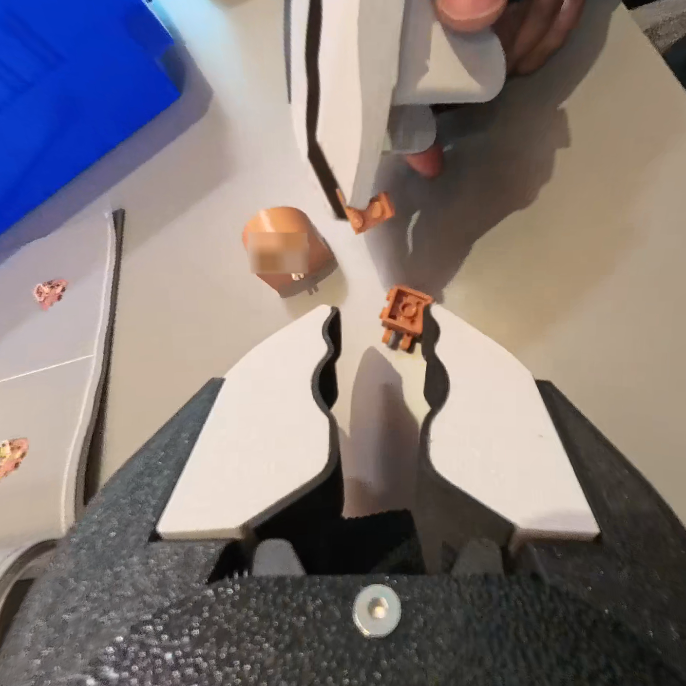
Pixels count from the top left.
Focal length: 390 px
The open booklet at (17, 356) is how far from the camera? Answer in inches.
9.7 inches
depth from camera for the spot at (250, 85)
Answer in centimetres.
25.4 centimetres
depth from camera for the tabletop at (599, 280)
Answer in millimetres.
140 millimetres
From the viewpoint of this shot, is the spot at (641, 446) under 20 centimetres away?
yes
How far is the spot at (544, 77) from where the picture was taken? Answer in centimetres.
17.6 centimetres
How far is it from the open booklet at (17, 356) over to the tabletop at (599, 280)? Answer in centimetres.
30.3 centimetres
